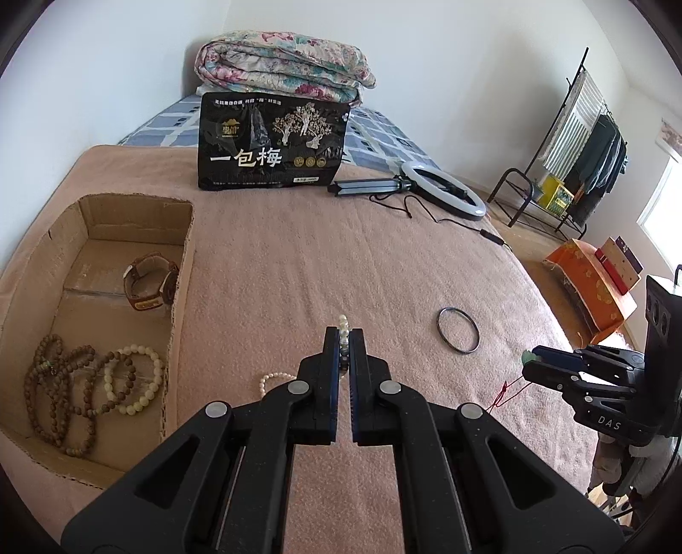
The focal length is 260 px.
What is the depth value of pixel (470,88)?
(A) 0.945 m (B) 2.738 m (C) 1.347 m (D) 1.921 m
(C)
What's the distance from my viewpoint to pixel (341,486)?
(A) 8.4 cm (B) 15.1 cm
(B)
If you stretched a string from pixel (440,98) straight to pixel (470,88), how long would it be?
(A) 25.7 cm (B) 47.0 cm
(A)
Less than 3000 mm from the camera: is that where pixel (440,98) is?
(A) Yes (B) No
(A)
